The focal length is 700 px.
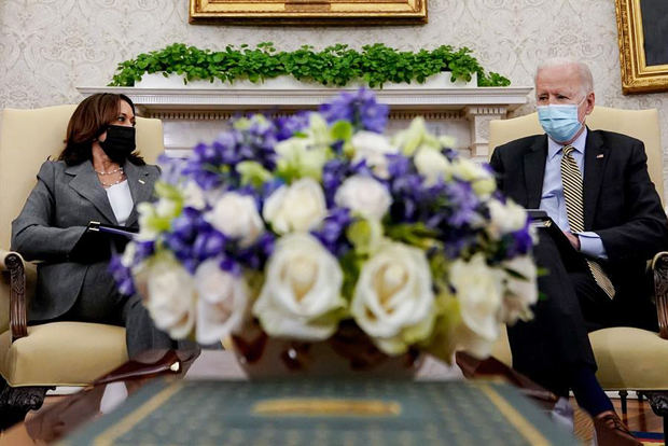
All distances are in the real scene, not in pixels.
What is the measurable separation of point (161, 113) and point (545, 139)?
2433 millimetres

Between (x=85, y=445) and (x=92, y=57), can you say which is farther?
(x=92, y=57)

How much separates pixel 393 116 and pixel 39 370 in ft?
9.38

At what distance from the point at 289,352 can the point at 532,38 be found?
4.02 metres

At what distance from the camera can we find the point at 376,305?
0.86 metres

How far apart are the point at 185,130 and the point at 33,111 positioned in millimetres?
1337

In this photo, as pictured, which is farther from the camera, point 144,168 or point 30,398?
point 144,168

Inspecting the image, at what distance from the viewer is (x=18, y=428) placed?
1.16 meters

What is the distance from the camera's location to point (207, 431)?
821 mm

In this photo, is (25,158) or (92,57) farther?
(92,57)

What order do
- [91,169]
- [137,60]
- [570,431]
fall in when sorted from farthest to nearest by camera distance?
[137,60], [91,169], [570,431]

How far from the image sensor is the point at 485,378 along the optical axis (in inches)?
45.9

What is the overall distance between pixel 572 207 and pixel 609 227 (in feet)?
0.50

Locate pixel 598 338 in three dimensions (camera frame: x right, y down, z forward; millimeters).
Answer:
(797, 349, 2098)

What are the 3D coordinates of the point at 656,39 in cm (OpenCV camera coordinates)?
(202, -115, 436)

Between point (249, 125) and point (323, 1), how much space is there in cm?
363

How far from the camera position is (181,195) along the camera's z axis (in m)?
1.02

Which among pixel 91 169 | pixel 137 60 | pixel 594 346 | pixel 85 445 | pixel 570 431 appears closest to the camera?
pixel 85 445

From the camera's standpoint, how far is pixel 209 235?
0.91 meters

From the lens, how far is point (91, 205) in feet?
9.02

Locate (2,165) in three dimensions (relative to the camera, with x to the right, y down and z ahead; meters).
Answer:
(-1.38, -0.24, 2.91)

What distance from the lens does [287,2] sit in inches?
175

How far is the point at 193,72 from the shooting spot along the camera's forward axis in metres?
4.11
